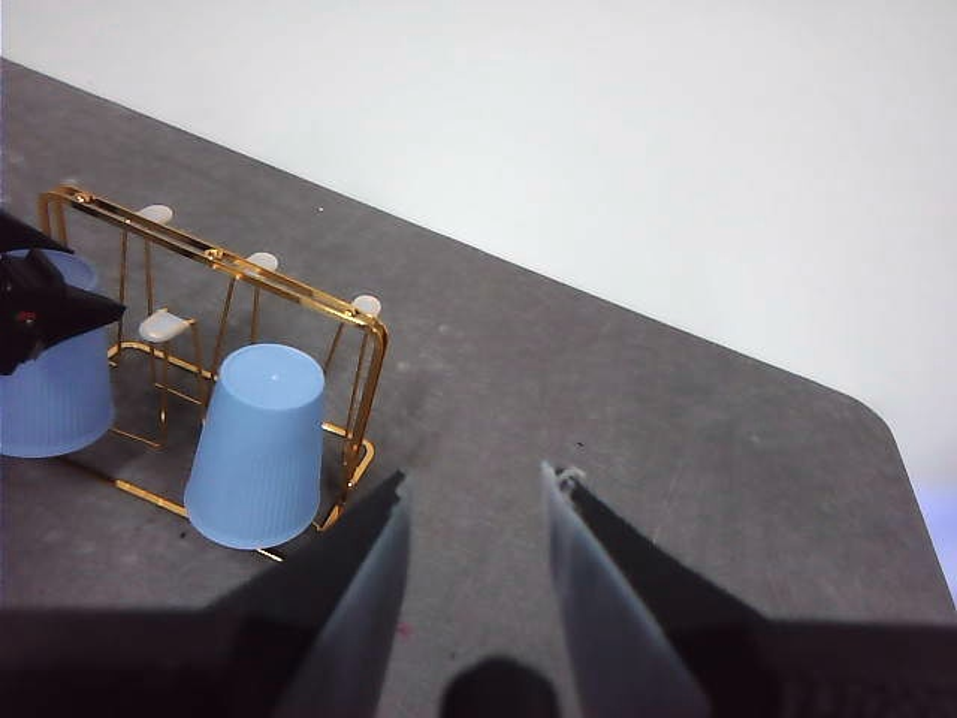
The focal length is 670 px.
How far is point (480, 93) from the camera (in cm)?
75.2
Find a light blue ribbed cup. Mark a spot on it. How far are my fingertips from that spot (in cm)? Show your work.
Where the fingertips would meet: at (490, 486), depth ≈ 13.4 cm
Light blue ribbed cup: at (254, 479), depth ≈ 37.8 cm
Forward = object depth − fingertip depth = 37.8 − 13.4 = 24.4 cm
Right of the fingertips ≈ -13.2 cm
Down from the fingertips ≈ 4.3 cm
Straight-line distance = √(forward² + right² + down²) = √(24.4² + (-13.2)² + 4.3²) = 28.1 cm
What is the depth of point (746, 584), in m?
0.565
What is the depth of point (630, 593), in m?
0.087
